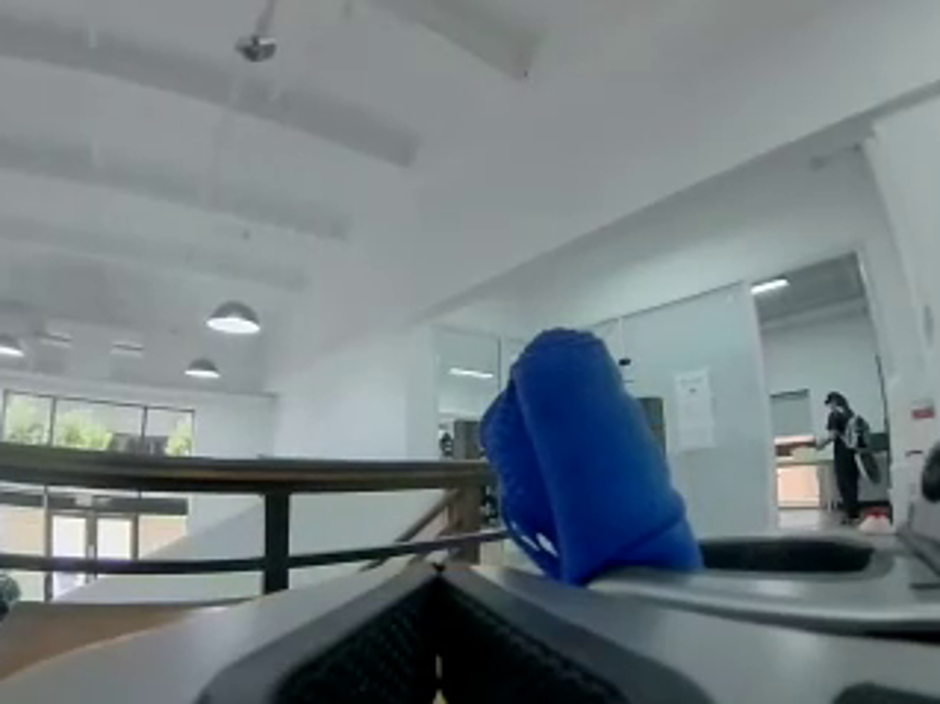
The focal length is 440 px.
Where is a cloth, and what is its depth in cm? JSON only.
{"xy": [584, 463], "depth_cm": 12.4}
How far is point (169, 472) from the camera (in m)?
0.823
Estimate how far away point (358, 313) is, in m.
4.434
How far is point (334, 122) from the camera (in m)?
3.345
